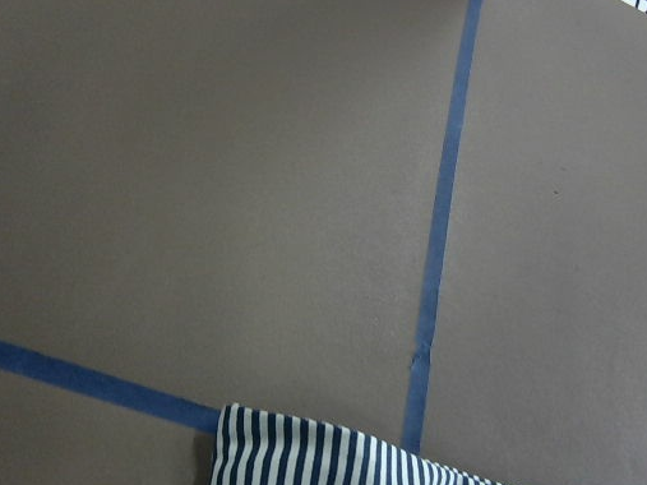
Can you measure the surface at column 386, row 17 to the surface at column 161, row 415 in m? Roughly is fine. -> 0.27 meters.
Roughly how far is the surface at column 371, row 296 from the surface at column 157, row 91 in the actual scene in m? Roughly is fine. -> 0.15 meters.
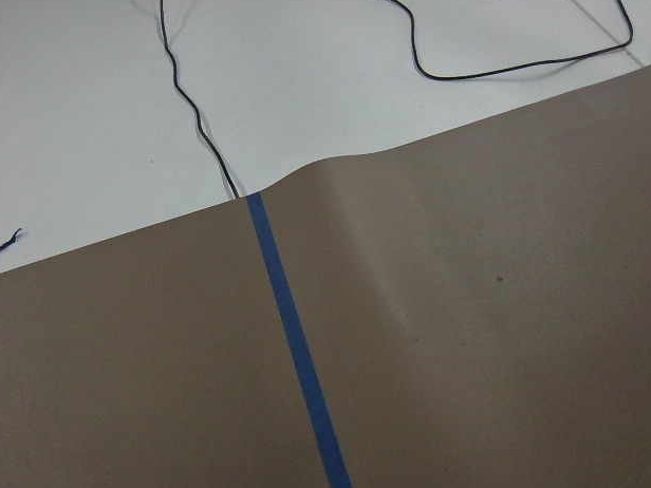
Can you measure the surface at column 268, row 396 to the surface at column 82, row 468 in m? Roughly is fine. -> 0.10 meters.
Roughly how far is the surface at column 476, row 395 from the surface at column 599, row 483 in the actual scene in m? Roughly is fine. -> 0.06 meters.
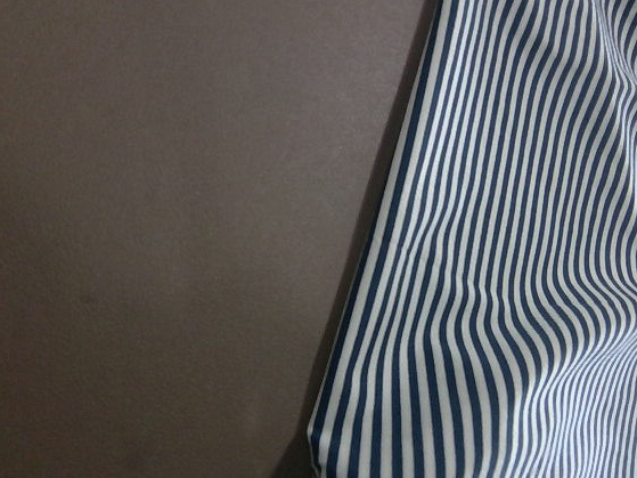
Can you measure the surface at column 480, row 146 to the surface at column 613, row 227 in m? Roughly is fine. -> 0.09 meters.
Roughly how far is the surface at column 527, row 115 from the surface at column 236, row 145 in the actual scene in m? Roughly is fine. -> 0.13 meters.
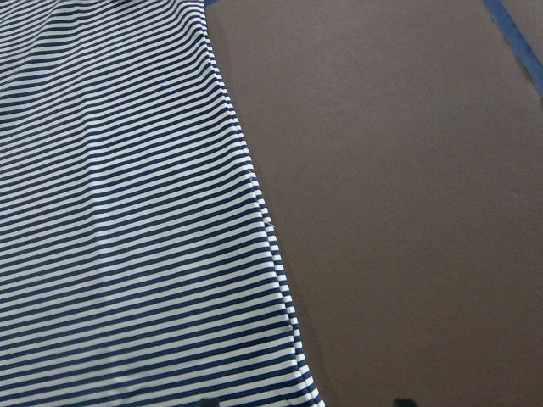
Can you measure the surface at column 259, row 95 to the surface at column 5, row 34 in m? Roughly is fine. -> 0.25 meters.
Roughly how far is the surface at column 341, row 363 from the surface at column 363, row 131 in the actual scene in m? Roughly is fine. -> 0.14 meters.
